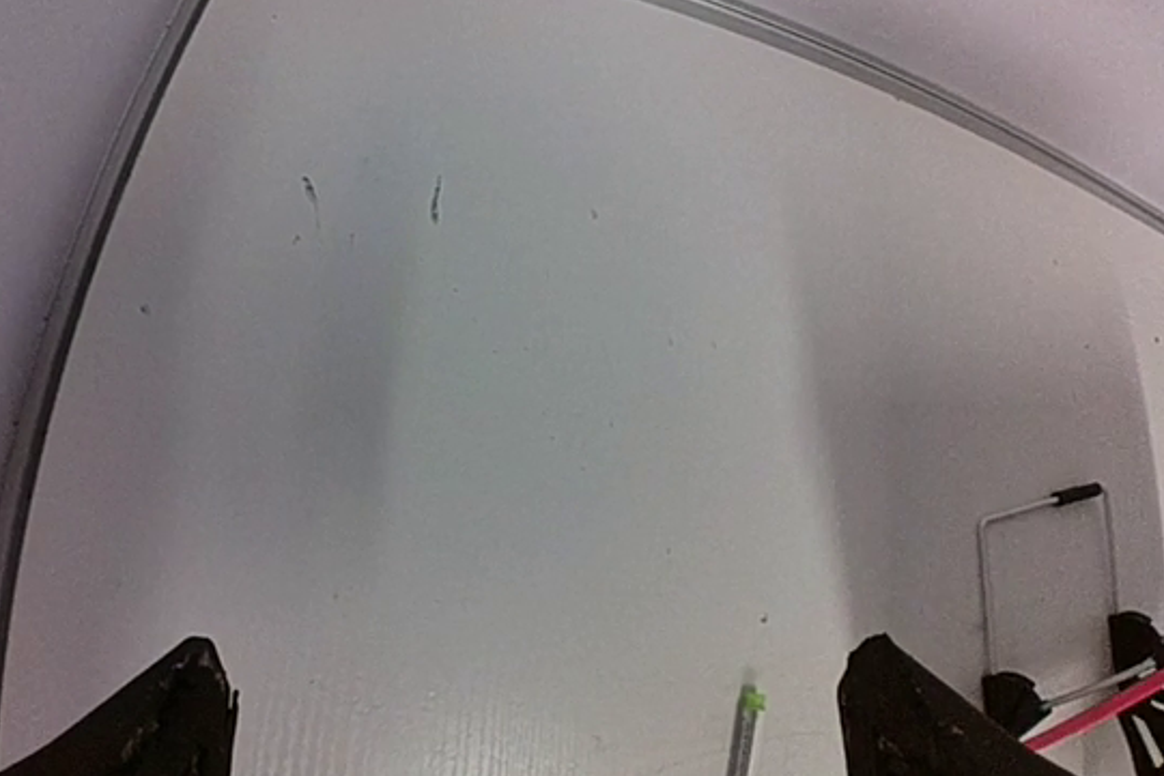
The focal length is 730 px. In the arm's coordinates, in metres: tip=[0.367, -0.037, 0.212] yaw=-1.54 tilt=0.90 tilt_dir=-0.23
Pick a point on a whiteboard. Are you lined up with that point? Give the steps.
Whiteboard: pixel (564, 362)
Where the gripper would land if lowered straight down: (386, 631)
Gap right in the image ≈ 0.076 m
Gap up in the image ≈ 0.126 m
Image right, in the arm's axes = (cos(yaw), sin(yaw)) = (cos(-1.54), sin(-1.54)) = (0.031, -1.000)
Image up, in the arm's axes = (-sin(yaw), cos(yaw)) = (1.000, 0.031)
Move = gap right × image right + gap up × image up = 0.076 × (0.031, -1.000) + 0.126 × (1.000, 0.031) = (0.128, -0.072) m
Target = tip + move = (0.367, -0.037) + (0.128, -0.072) = (0.495, -0.109) m
Distance to move = √(0.128² + (-0.072)²) = 0.147 m
Lined up (within 0.02 m)? 0.147 ≥ 0.02, so no
